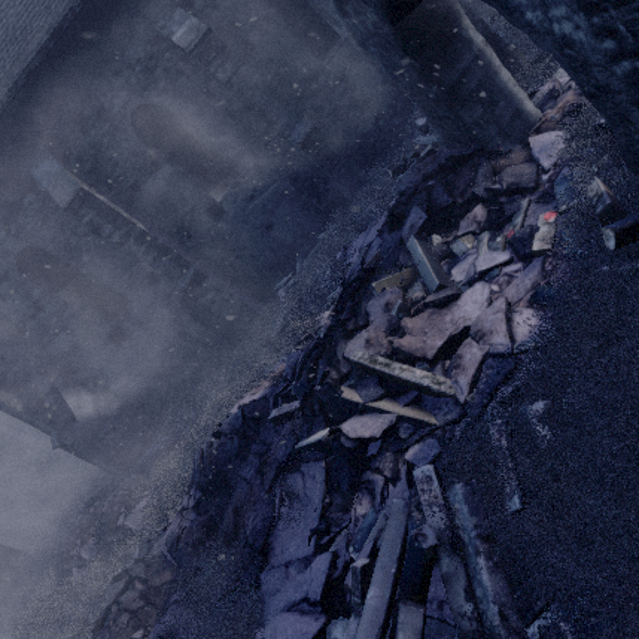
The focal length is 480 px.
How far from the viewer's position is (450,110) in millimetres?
6659

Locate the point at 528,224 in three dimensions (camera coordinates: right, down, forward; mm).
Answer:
(2546, -1158, 5551)

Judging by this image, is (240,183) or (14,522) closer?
(240,183)

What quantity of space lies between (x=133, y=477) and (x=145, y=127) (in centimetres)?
831

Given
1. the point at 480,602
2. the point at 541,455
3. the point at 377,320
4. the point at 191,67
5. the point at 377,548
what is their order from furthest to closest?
1. the point at 191,67
2. the point at 377,320
3. the point at 377,548
4. the point at 541,455
5. the point at 480,602

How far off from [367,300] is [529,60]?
19.3 feet

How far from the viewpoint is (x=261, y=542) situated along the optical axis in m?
5.69

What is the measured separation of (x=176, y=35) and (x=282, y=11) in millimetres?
2751

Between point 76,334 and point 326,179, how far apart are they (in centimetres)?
754

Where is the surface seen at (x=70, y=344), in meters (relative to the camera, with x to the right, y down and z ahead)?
(-6.25, 0.65, 12.92)

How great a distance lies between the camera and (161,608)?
21.6ft

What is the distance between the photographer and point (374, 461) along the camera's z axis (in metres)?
5.06

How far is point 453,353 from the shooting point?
17.7ft

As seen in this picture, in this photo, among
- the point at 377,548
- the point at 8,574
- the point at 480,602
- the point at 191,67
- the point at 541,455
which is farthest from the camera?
the point at 8,574

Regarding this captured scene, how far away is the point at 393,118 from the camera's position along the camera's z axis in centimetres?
1253

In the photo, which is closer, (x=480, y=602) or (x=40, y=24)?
(x=480, y=602)

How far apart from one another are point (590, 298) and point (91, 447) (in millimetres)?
12388

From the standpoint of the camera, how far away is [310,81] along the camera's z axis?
12.0 meters

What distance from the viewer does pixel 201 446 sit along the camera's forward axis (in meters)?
10.1

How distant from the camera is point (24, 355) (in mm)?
12670

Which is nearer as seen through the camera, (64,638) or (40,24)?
(64,638)

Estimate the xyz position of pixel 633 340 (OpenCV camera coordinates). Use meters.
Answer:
(2.17, 0.14, 3.08)

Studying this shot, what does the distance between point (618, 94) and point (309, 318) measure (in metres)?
6.29
